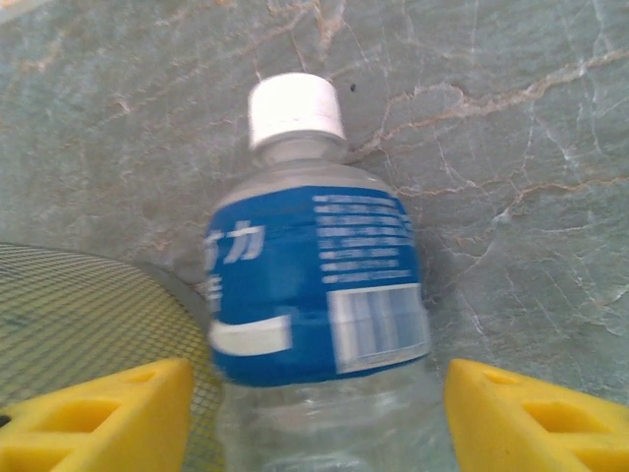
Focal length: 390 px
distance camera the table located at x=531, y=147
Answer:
12.5 cm
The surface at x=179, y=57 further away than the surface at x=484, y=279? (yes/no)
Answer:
yes
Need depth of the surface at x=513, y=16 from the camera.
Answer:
13.3 cm
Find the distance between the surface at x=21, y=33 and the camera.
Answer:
30.8 cm
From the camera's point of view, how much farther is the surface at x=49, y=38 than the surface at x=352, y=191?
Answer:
19.3 cm
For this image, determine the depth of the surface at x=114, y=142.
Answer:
23.1 cm
